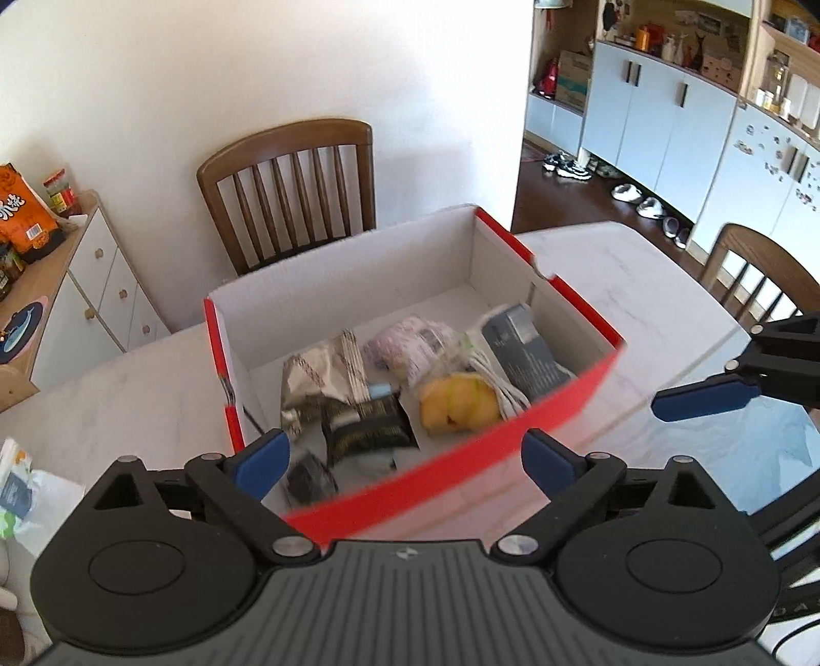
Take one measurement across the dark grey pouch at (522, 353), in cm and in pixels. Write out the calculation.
Physical span ≈ 4.4 cm
Endpoints: (501, 368), (544, 338)
Apparent span = √((544 − 501)² + (368 − 338)²) = 52 px
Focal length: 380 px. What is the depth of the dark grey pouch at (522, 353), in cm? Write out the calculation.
Distance from the camera = focal length × physical span / apparent span = 380 × 4.4 / 52 = 32.2 cm
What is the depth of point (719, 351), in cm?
37.3
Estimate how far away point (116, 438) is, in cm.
31.9
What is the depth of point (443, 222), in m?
0.365
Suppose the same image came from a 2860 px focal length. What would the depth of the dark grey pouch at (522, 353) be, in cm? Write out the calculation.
Distance from the camera = focal length × physical span / apparent span = 2860 × 4.4 / 52 = 242.0 cm
